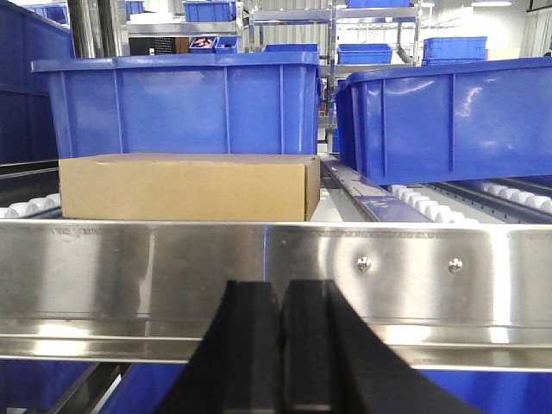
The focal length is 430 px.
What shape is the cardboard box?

A flat rectangular box

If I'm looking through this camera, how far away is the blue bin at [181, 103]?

The camera is separated from the blue bin at [181, 103] by 0.542 m.

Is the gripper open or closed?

It looks closed

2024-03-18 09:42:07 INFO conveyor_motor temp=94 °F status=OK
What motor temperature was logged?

94 °F

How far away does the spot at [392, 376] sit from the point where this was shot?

The distance from the camera to the spot at [392, 376] is 0.073 m.

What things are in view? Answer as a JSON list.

["cardboard box", "blue bins", "roller conveyor", "metal rail", "metal shelving", "dark gripper"]

